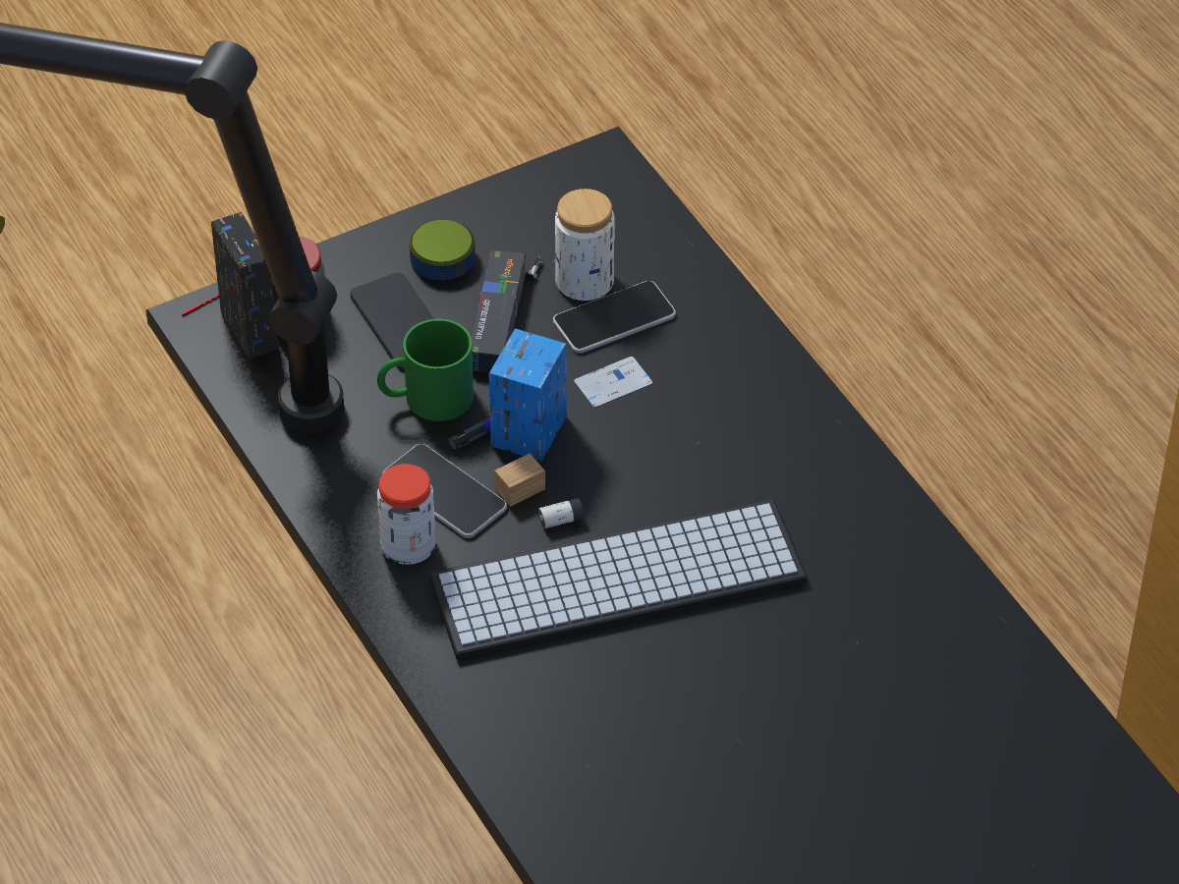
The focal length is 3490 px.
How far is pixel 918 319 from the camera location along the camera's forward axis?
575.6 cm

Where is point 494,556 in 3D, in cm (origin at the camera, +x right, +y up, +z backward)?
(-11.5, -13.8, -422.5)

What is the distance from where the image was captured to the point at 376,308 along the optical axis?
14.735ft

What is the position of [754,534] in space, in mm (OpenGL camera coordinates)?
(199, -112, -4226)

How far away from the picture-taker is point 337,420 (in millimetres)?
4361

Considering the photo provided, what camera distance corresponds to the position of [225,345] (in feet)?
14.63

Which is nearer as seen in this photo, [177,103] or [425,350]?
[425,350]

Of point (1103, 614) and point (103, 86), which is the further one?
point (103, 86)

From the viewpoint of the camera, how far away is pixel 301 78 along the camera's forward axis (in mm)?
6147

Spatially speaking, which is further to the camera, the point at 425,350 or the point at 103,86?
the point at 103,86

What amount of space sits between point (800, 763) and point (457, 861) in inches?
44.30

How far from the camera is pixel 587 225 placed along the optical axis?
4.41 meters

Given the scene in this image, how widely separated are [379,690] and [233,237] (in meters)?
1.09

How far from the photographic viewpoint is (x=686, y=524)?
423.8 cm

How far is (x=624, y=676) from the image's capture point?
161.52 inches

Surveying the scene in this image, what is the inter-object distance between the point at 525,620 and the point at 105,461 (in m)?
1.58

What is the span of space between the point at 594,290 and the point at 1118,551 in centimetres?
128.8

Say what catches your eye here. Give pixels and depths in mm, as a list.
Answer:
- box (528, 394): 4244 mm
